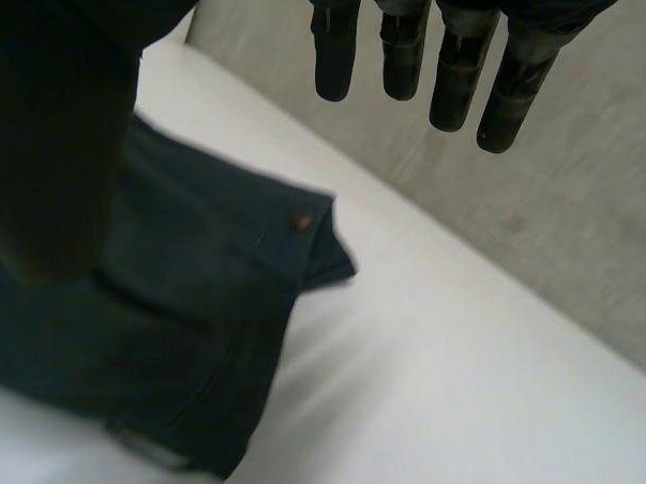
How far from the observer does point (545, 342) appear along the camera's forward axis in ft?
1.86

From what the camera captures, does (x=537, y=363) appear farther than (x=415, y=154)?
No

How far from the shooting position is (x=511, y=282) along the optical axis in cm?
66.3

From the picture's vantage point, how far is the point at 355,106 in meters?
0.76

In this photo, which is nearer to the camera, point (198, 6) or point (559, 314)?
point (559, 314)

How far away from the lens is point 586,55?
572 mm

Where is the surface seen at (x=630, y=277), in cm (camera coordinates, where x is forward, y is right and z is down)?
(59.6, 43.5, 5.1)

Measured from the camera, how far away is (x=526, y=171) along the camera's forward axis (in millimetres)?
638

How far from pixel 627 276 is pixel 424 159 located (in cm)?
34.3

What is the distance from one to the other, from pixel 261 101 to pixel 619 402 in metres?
0.75

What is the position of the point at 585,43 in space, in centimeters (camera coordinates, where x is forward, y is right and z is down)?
(57.0, 35.5, -26.9)

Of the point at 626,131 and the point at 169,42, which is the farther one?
the point at 169,42

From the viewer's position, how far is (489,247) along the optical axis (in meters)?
0.69

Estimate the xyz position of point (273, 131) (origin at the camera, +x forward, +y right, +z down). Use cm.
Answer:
(74.6, -8.7, -19.6)

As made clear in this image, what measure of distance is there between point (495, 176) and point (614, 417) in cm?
36.0

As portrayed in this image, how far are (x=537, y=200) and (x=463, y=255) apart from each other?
0.445 ft

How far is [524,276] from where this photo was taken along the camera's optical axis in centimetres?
66.8

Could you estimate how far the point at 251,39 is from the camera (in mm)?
849

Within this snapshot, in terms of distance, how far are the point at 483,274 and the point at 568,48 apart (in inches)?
13.21

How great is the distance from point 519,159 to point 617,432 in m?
0.38

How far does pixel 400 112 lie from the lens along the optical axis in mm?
721
